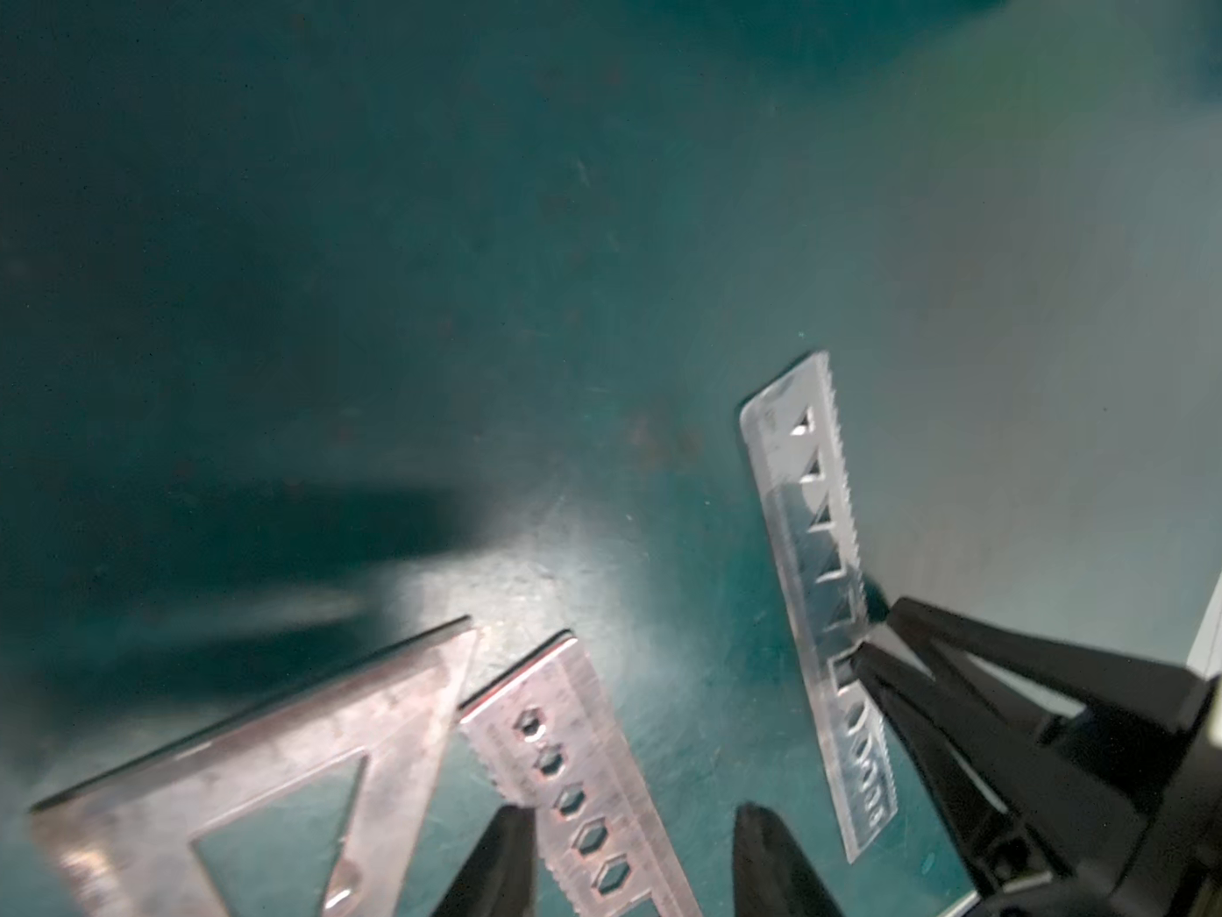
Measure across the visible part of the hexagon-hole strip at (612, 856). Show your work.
True size ≈ 3.4 cm
Edge pixels: (556, 882), (666, 833)
Size in the image = √((666 - 556)² + (882 - 833)²) = 120 px
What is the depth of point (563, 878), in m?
0.154
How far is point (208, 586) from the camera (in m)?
0.092
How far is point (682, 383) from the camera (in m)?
0.131
